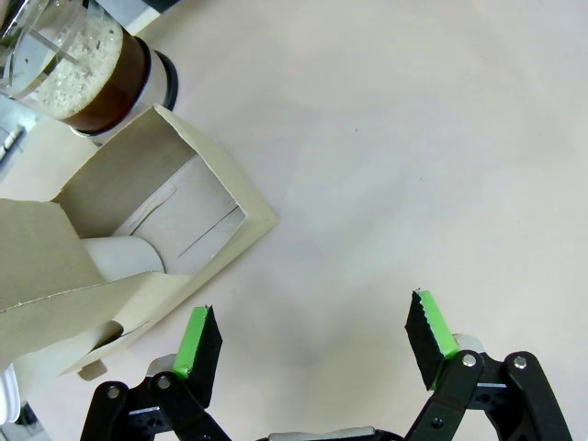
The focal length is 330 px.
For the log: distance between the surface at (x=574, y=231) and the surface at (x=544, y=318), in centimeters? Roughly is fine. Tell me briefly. The surface at (x=544, y=318) lies at a distance from the surface at (x=574, y=231) of about 8 cm.
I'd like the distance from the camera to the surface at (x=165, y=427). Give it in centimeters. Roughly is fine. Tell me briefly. The estimated depth of the surface at (x=165, y=427) from the camera is 9 cm.
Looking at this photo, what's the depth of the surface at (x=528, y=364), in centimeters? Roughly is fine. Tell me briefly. Relative to the camera, the surface at (x=528, y=364) sits at a depth of 8 cm.
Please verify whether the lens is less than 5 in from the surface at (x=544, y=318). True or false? false
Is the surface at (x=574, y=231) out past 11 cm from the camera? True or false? true
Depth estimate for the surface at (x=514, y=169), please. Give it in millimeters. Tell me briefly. From where the picture was taken, the surface at (x=514, y=169) is about 218 mm away.
